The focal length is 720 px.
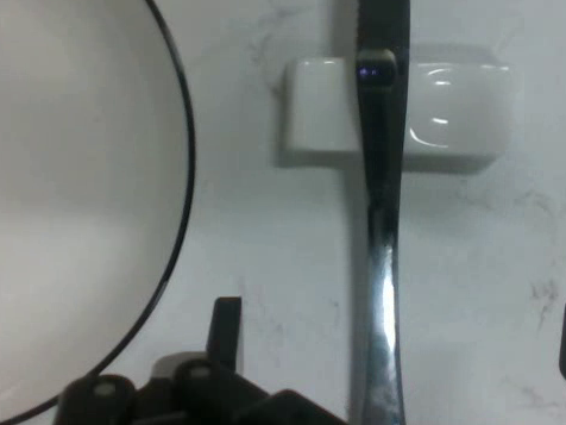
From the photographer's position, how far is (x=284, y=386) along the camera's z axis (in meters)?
0.260

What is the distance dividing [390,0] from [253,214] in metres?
0.087

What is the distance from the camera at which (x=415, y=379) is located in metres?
0.261

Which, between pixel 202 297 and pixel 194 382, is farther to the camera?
pixel 202 297

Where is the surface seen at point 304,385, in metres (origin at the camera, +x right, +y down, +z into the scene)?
(0.008, 0.062, 0.261)

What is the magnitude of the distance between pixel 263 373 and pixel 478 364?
7.7 centimetres

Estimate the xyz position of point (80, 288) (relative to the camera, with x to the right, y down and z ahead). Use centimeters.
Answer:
(-7.1, 2.7, 25.5)

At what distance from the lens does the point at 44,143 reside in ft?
0.831

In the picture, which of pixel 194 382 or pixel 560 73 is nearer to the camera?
pixel 194 382

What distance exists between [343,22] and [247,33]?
0.111 feet

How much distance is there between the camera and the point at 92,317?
0.830 ft

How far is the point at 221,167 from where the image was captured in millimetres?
255

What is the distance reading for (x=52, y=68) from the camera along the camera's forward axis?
0.825ft

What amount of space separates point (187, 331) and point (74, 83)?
0.096m

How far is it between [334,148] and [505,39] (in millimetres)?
72

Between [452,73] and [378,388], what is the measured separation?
112 millimetres

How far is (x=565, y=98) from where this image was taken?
25.5 centimetres

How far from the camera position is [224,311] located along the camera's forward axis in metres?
0.166

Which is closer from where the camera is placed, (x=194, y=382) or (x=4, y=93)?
(x=194, y=382)

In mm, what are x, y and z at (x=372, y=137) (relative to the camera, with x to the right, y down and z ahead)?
(30, -25, 242)

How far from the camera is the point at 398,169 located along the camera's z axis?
0.804 feet
